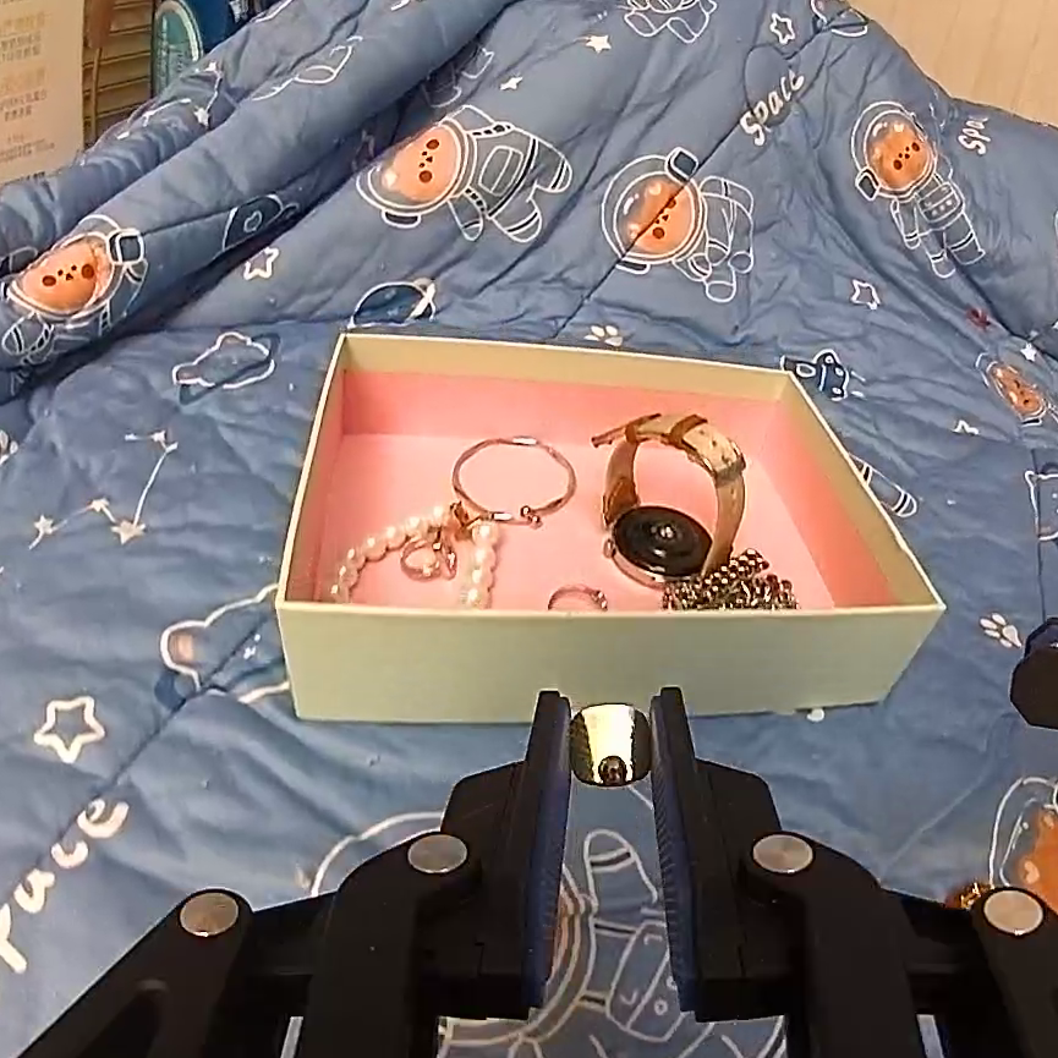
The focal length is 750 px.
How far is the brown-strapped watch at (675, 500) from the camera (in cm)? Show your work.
Physical size ≈ 6.2 cm
Edges: (663, 414), (686, 576)
Apparent size = √((686 − 663)² + (576 − 414)²) = 164 px
Distance = focal length × physical size / apparent size = 750 × 6.2 / 164 = 28.4 cm
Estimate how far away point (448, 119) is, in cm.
37.1
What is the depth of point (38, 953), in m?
0.12
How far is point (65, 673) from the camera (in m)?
0.18
